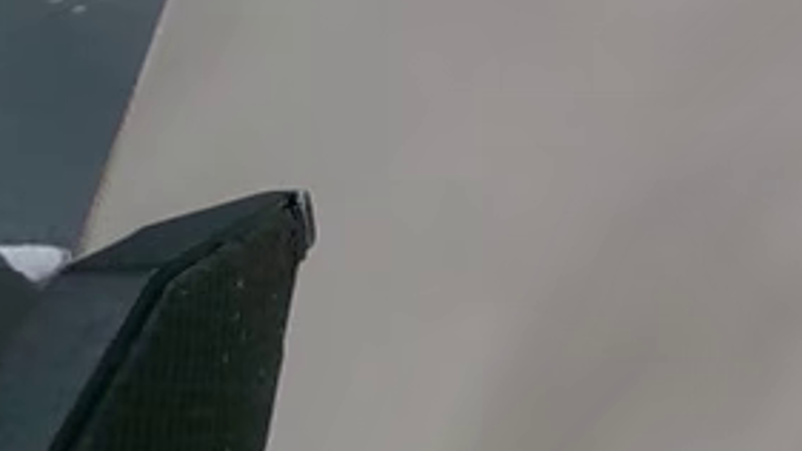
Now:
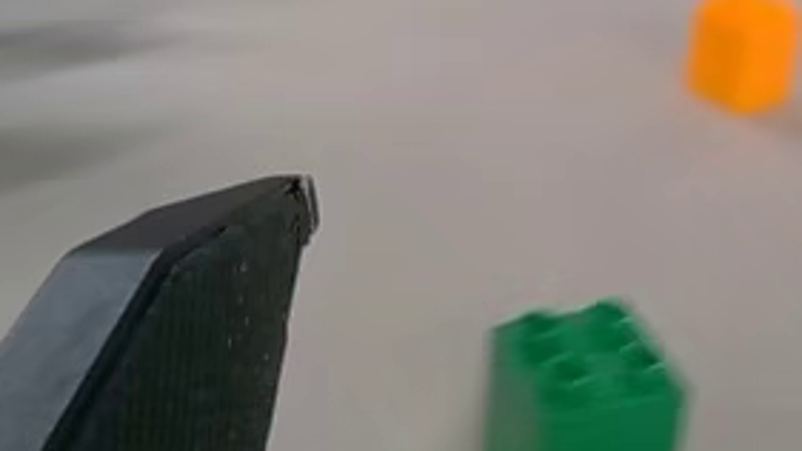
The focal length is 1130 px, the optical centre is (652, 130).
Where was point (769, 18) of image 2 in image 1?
out of view
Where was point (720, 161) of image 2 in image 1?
out of view
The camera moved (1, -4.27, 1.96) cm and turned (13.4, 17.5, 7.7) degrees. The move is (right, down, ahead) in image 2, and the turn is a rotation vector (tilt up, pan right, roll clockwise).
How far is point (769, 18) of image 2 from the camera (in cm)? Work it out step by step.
Match in image 1: out of view, so can't triangulate
Depth by eye ~ 43.2 cm
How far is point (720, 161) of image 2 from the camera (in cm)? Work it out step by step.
Match in image 1: out of view, so can't triangulate
Depth by eye ~ 40.2 cm
